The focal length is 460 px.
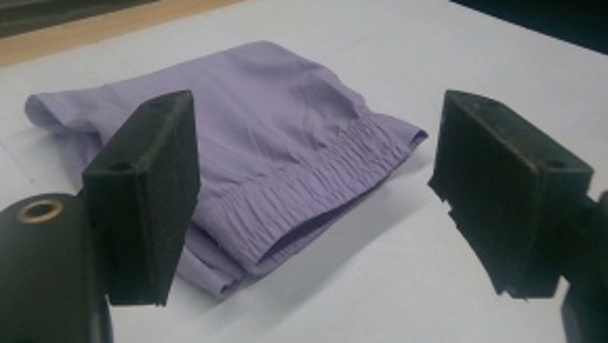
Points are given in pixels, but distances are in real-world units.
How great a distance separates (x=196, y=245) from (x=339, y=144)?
0.103 meters

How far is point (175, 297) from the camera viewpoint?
0.223m

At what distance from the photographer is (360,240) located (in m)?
0.263

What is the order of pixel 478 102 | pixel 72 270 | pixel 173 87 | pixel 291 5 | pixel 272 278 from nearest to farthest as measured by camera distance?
pixel 72 270, pixel 478 102, pixel 272 278, pixel 173 87, pixel 291 5

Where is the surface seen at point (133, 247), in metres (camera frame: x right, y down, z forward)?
(-0.029, 0.013, 0.077)

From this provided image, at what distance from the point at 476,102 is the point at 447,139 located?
0.42 inches

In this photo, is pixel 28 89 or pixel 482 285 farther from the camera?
pixel 28 89

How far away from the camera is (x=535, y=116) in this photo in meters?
0.390

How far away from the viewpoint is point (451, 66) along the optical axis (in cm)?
45.1

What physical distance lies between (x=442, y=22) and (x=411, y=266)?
1.255ft

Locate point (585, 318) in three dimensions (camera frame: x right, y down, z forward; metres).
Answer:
(0.044, 0.023, 0.072)

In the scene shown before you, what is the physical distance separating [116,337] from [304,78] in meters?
0.211

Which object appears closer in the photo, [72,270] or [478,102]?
[72,270]

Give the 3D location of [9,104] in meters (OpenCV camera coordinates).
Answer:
(-0.217, -0.050, 0.328)

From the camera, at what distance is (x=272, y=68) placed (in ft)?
1.166

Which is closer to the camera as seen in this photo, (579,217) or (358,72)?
(579,217)

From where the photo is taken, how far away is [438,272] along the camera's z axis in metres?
0.252

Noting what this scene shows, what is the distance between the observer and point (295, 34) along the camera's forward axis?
47.1 centimetres

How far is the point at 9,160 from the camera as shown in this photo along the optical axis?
0.283m

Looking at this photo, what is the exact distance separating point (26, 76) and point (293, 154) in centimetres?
24.6

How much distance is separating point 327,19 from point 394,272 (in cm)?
34.8

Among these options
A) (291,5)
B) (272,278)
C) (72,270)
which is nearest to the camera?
(72,270)

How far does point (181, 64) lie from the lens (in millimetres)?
364
